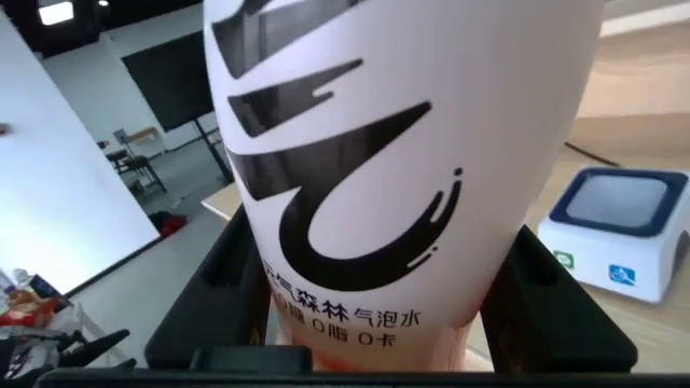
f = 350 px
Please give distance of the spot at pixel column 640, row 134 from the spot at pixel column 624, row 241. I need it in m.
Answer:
0.332
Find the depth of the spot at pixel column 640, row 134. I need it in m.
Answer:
0.503
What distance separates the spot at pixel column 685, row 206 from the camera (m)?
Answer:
0.284
